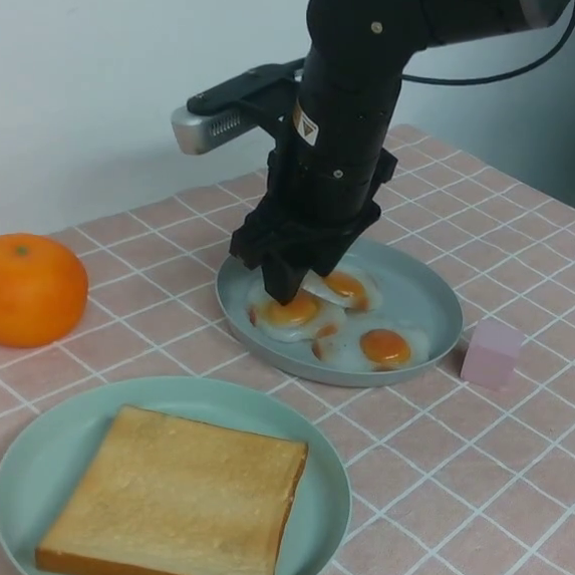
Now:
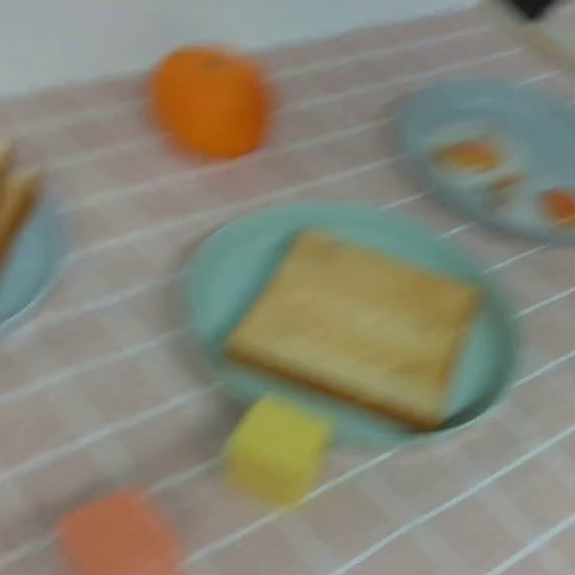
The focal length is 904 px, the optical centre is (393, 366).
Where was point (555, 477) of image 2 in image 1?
out of view
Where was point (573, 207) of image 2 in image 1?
[394, 346]
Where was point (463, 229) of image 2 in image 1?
[285, 385]
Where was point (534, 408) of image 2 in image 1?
[370, 558]
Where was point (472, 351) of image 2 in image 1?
[301, 512]
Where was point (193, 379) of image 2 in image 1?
out of view
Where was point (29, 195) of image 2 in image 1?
out of view
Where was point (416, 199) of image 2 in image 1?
[237, 361]
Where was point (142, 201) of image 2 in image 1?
out of view
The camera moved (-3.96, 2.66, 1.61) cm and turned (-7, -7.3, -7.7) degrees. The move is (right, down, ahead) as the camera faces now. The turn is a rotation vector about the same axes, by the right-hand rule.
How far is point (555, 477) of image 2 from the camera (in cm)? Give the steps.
Match in image 1: out of view, so can't triangulate
Estimated depth ≈ 52.2 cm
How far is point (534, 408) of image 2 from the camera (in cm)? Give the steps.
Match in image 1: (370, 558)
Lens distortion: small
Without the rotation = (370, 558) rotated by (7, 7.3, 7.7) degrees = (467, 449)
Parallax in x = 467 - 534 = -67 px
Pixels from centre = 467 - 393 = 74 px
Depth = (focal length × move right - pixels from centre × move ahead) / parallax = (904 × (-3.96) - 74 × 1.61) / (-67) = (-3579.84 - 119.14) / (-67) = -3698.98 / (-67) = 55.2 cm
